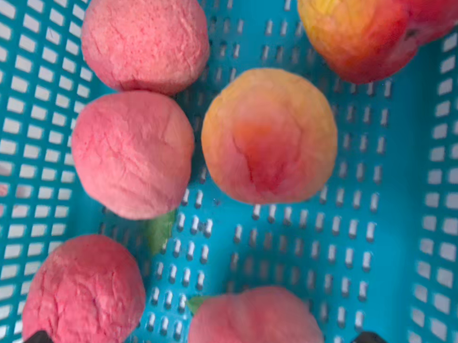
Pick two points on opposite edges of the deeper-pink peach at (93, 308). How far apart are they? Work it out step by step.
Physical size ≈ 5.7 cm
Edge pixels: (41, 266), (127, 336)
Size in the image = √((127 − 41)² + (336 − 266)²) = 111 px
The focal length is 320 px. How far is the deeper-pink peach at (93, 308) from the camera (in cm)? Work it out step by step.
Depth = focal length × physical size ÷ size in the image = 320 × 5.7 ÷ 111 = 16.4 cm
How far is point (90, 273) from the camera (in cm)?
16.2
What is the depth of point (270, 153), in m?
0.128
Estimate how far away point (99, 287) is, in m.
0.160
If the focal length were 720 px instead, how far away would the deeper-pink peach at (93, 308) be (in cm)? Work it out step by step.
Depth = focal length × physical size ÷ size in the image = 720 × 5.7 ÷ 111 = 37.0 cm
